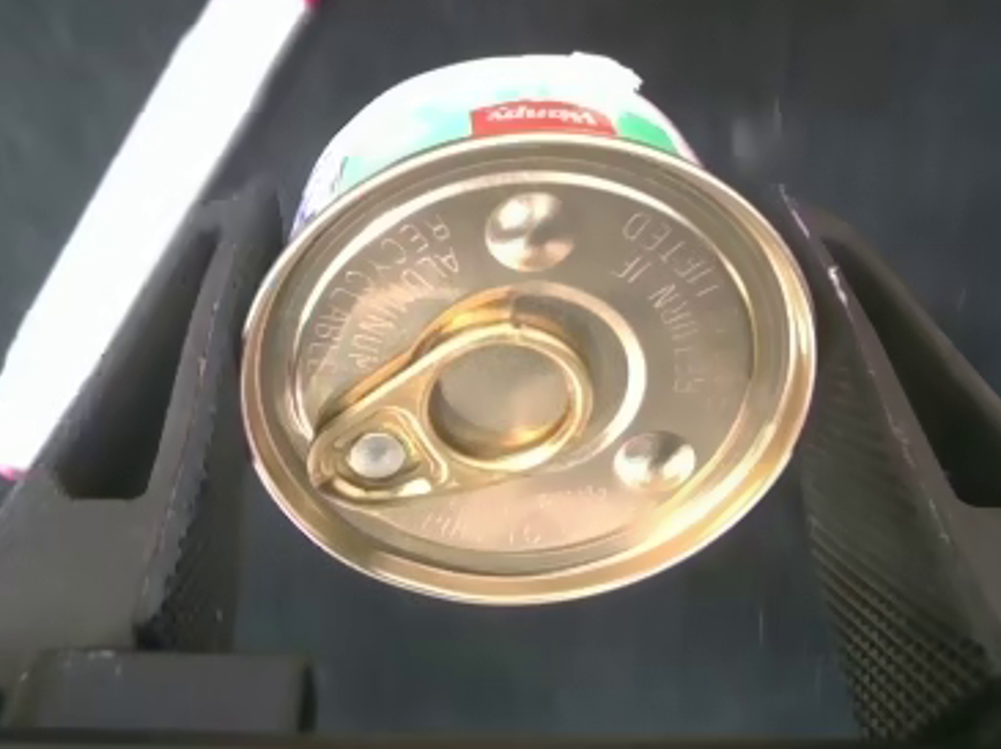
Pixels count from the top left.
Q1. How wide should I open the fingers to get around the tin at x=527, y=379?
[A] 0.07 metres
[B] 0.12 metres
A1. A

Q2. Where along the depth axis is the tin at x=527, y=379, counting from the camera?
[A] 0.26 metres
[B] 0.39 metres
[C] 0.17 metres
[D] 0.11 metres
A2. D

